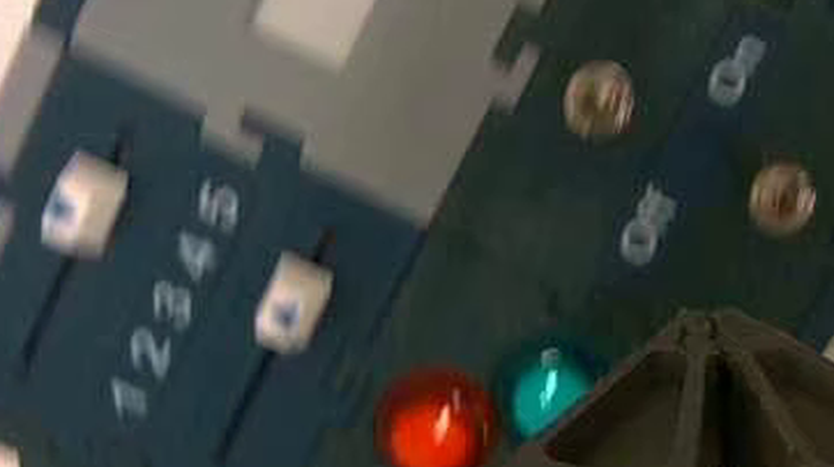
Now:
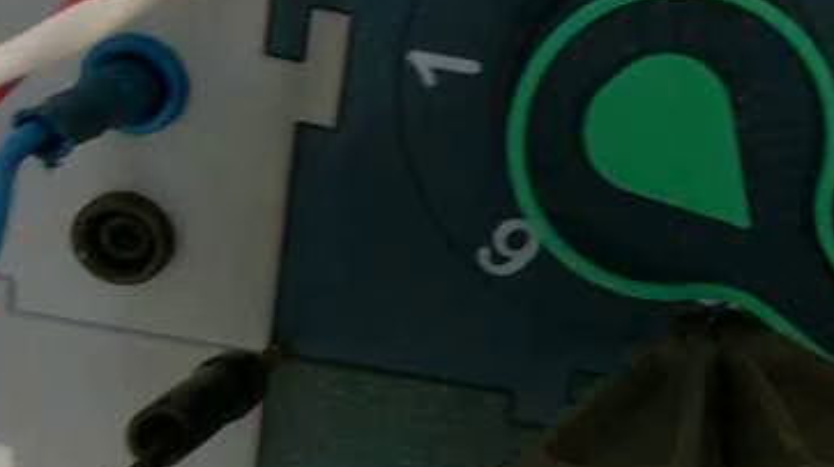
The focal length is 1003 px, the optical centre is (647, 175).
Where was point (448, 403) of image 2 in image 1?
out of view
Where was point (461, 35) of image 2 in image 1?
out of view
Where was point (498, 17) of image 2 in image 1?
out of view
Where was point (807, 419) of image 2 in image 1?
on the gripper
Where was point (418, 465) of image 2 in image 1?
out of view
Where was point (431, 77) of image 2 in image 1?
out of view
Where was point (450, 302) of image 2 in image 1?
out of view
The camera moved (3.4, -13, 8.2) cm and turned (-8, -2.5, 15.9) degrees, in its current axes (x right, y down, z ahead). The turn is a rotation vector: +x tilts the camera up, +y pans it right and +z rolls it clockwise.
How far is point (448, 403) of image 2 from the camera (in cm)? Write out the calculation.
Match in image 1: out of view, so can't triangulate
Depth by eye ≈ 15.6 cm
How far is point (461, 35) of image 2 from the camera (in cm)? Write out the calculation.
Match in image 1: out of view, so can't triangulate
Depth by eye ≈ 13.7 cm
